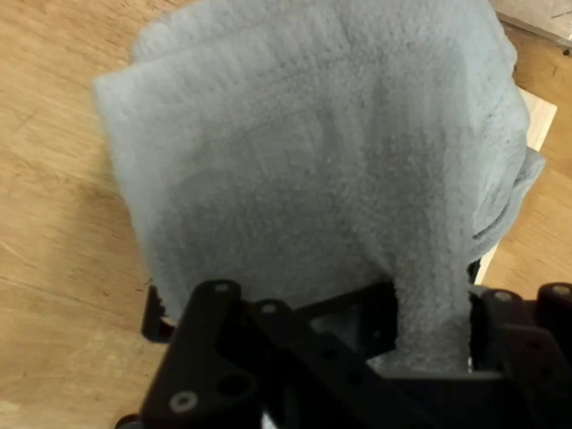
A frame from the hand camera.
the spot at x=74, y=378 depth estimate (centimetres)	30
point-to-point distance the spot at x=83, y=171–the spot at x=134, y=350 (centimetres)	12
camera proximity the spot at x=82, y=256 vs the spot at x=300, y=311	spot at x=300, y=311
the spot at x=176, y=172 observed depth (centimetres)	15
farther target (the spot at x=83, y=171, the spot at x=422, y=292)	spot at x=83, y=171
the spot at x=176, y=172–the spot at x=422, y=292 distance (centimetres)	9
